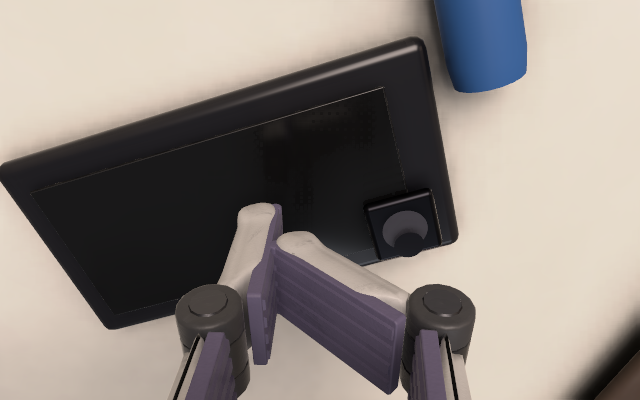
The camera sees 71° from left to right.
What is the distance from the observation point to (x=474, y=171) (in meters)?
0.186

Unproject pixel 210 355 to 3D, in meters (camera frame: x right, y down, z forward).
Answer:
(-0.022, 0.031, 0.088)

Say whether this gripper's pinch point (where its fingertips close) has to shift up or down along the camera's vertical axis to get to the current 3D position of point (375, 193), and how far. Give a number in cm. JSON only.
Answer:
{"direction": "up", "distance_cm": 2.1}

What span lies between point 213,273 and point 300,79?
9.1cm

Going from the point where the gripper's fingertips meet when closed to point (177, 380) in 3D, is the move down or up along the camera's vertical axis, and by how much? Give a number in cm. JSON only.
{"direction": "down", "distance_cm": 1.8}

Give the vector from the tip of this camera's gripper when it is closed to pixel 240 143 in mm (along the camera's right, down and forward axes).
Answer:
(-26, -39, 29)

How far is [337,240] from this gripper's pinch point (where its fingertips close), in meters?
0.051

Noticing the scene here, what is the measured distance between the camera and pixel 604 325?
0.230 m

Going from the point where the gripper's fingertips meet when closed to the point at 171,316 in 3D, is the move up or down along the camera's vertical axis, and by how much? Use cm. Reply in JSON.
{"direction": "down", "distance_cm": 3.8}

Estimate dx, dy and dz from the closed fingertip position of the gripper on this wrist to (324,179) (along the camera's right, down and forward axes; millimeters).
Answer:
(5, -27, 37)

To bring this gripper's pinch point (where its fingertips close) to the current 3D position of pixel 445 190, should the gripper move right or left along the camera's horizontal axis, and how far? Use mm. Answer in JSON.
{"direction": "right", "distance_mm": 54}

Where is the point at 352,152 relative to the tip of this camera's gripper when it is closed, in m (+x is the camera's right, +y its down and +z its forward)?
(0.015, -0.036, 0.032)

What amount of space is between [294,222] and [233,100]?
2.11 inches

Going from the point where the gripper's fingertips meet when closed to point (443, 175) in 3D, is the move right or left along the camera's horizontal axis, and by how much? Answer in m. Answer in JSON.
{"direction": "right", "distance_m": 0.052}

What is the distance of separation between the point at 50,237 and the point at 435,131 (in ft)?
0.527

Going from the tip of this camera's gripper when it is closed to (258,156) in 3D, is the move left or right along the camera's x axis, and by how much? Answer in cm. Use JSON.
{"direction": "left", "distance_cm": 2.0}

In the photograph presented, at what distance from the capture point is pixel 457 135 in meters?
0.178

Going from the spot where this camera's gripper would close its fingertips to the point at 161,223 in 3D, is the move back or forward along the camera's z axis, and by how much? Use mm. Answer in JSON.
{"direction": "forward", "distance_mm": 44}

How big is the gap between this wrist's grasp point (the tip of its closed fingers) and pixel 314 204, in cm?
4.5

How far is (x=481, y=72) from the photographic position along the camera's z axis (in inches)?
5.59
